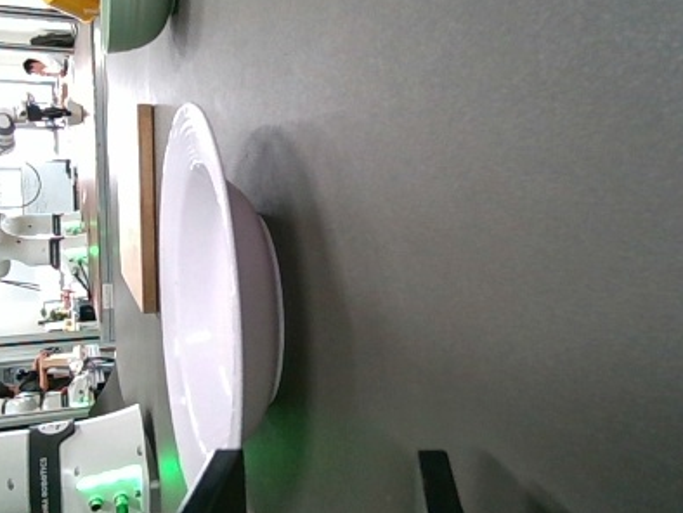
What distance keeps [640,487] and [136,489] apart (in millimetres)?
834

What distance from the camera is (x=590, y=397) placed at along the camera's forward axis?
13.5 cm

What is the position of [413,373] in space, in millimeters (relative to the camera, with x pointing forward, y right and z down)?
(205, 22, 36)

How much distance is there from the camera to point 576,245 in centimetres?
13.8

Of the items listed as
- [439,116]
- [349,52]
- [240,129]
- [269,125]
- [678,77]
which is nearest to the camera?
[678,77]

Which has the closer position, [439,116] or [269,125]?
[439,116]

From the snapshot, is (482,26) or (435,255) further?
(435,255)

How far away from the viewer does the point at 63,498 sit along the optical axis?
0.845 metres

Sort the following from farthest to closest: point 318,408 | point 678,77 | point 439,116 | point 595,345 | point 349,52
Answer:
point 318,408
point 349,52
point 439,116
point 595,345
point 678,77

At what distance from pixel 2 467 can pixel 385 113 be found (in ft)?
2.636

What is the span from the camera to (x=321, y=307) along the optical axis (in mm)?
274

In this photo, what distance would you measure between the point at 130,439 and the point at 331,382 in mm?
701

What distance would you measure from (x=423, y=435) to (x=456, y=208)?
0.229 feet

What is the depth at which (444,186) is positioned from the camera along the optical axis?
0.602 feet

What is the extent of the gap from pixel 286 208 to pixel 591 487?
204 millimetres

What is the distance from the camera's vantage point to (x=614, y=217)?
12.7 centimetres

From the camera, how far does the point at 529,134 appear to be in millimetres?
150

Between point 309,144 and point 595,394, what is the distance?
17.7 centimetres

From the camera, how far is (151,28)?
0.577 meters

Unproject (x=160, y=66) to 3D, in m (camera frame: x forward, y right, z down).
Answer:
(0.674, -0.181, -0.190)

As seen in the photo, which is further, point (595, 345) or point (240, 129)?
point (240, 129)

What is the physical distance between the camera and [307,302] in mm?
290

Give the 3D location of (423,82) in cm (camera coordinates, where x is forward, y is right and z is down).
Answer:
(19.2, 2.4, -5.0)
